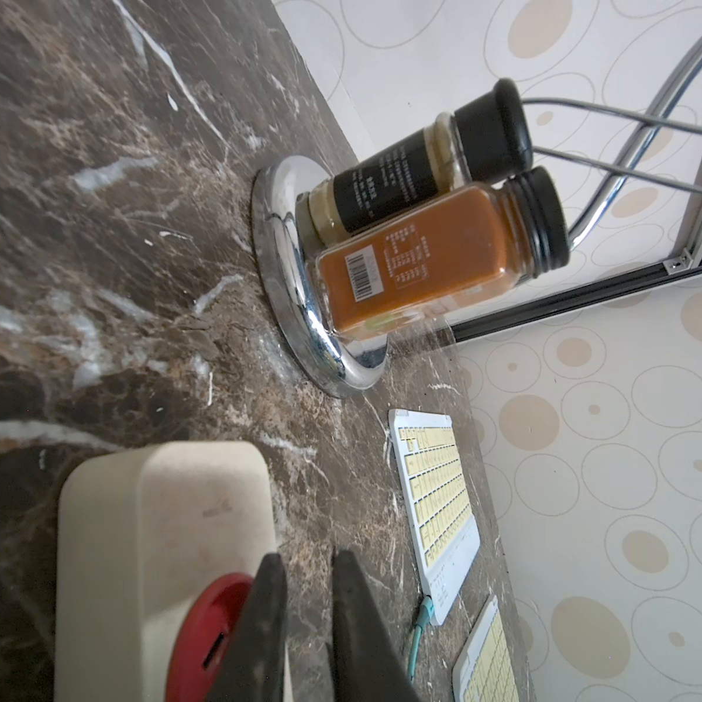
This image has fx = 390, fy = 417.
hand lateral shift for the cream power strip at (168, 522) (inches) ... 1.1 left
